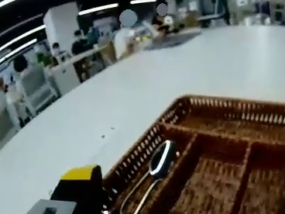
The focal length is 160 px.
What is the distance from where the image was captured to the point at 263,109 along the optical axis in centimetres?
23.3

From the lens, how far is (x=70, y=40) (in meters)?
3.469

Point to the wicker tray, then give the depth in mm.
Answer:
[245,109], 260 mm

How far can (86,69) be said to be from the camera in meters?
3.184

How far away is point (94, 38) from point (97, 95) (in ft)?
10.219

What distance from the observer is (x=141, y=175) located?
25.4 cm

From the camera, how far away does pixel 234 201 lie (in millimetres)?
134

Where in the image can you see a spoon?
(156,168)

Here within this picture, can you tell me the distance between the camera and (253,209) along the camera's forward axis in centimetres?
13.9

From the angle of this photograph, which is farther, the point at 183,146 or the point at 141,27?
the point at 141,27

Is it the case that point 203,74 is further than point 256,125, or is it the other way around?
point 203,74

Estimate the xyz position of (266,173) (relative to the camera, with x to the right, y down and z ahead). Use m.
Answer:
(0.166, 0.099, 0.169)

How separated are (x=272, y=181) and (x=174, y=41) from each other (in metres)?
1.181

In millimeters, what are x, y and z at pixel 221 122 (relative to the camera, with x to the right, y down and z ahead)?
(152, 33, 292)

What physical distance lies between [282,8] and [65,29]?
5.781m

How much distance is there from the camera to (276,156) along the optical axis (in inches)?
6.44

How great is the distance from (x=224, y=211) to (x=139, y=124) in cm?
27.1

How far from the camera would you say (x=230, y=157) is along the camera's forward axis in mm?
213

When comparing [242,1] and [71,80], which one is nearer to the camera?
[71,80]
